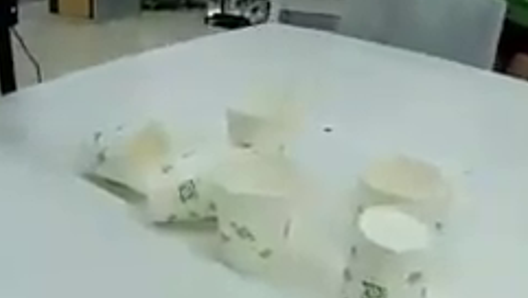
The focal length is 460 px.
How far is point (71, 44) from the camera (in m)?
3.870
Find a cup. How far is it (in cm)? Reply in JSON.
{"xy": [384, 277], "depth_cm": 28.4}
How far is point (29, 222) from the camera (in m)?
0.385
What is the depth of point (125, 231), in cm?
39.7
